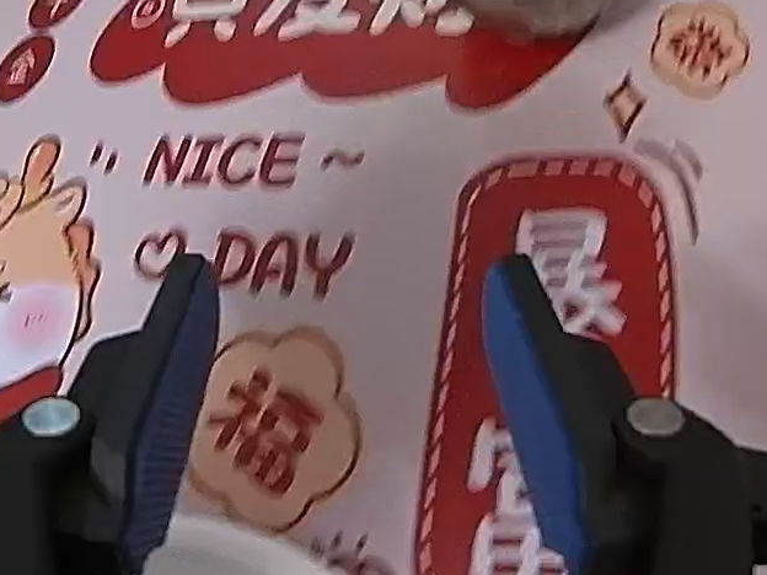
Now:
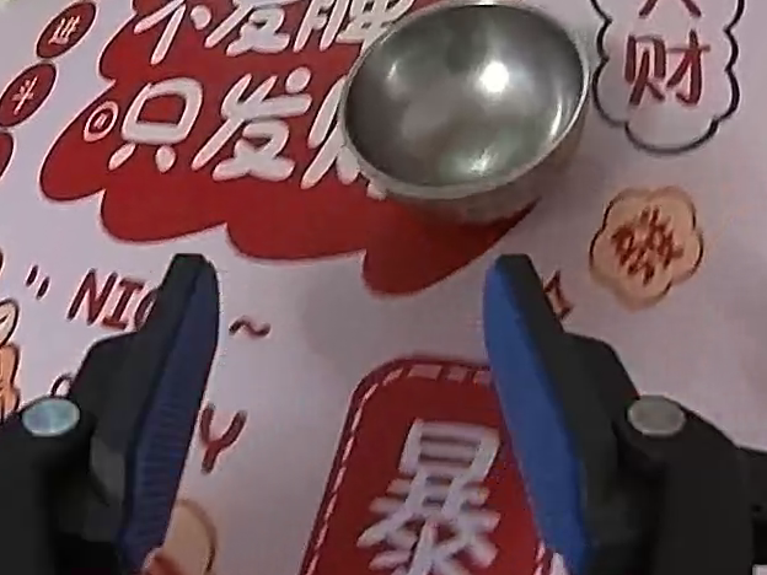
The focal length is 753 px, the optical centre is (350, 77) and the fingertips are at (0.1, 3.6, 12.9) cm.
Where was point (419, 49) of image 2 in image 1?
out of view
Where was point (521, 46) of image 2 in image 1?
out of view
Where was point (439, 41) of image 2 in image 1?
out of view
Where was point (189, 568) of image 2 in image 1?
[317, 395]
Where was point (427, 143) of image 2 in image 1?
out of view
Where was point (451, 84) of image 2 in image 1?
out of view
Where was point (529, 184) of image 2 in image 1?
out of view
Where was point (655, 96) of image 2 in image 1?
out of view
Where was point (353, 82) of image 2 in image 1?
out of view
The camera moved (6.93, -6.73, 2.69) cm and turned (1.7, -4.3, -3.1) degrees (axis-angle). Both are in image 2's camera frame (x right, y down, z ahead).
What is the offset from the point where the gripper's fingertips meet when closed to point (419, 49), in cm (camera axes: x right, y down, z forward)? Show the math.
In image 1: out of view, so can't triangulate
Depth by eye ≈ 35.7 cm
Right of the camera = (x - centre x) · depth / focal length = (419 - 350) · 35.7 / 753 = 3.3 cm
Down from the camera = (y - centre y) · depth / focal length = (49 - 77) · 35.7 / 753 = -1.3 cm
Offset = (right, down, depth) - fingertips = (3.3, -1.3, 35.7) - (0.1, 3.6, 12.9) = (3.2, -4.9, 22.8) cm
Between the fingers? no
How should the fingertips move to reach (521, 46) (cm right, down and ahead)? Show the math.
In image 1: out of view, so can't triangulate
Depth by eye ≈ 33.9 cm
Right of the camera ≈ 7.9 cm
Down from the camera ≈ -1.5 cm
Offset = (right, down, depth) - fingertips = (7.9, -1.5, 33.9) - (0.1, 3.6, 12.9) = (7.8, -5.1, 21.0) cm
Between the fingers? no
